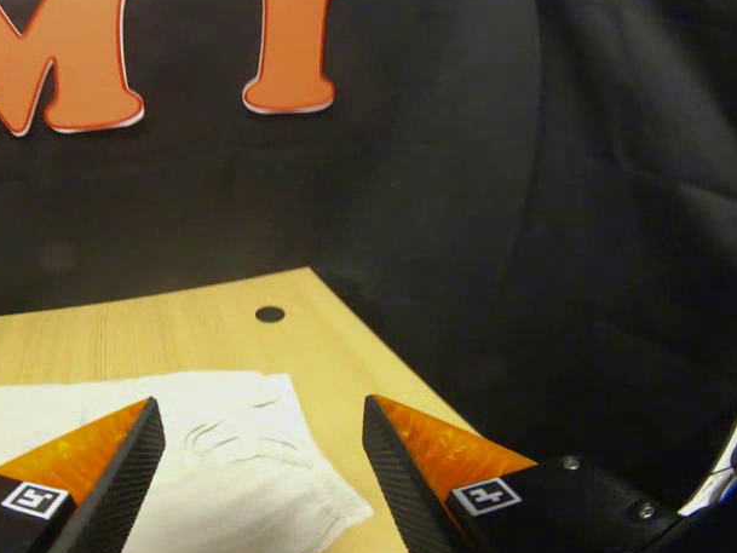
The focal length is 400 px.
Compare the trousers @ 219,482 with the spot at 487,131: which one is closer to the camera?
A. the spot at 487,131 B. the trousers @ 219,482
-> B
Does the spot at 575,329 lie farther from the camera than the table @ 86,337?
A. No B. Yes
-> B
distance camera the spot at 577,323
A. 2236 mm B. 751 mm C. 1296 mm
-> B
